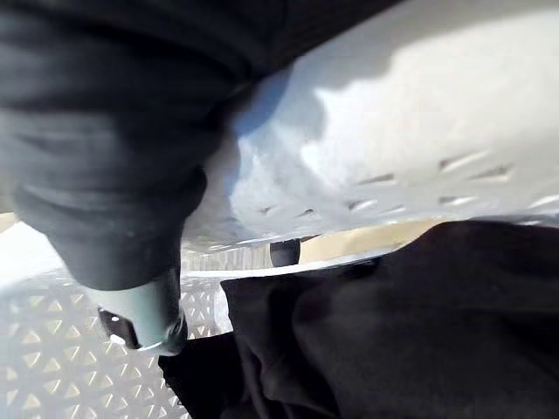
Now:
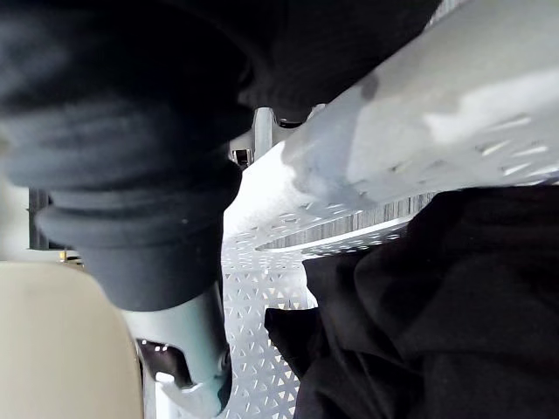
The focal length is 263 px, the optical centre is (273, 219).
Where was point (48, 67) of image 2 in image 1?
on the gripper
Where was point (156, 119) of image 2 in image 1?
on the gripper
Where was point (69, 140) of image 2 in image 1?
on the gripper
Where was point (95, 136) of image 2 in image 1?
on the gripper
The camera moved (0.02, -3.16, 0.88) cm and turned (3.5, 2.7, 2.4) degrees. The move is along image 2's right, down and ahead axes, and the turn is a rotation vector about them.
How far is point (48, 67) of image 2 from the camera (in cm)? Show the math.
In image 1: it moves with the camera, so can't triangulate
Depth by eye ≈ 3.6 cm
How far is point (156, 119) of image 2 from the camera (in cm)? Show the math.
In image 1: it moves with the camera, so can't triangulate
Depth by eye ≈ 4.4 cm
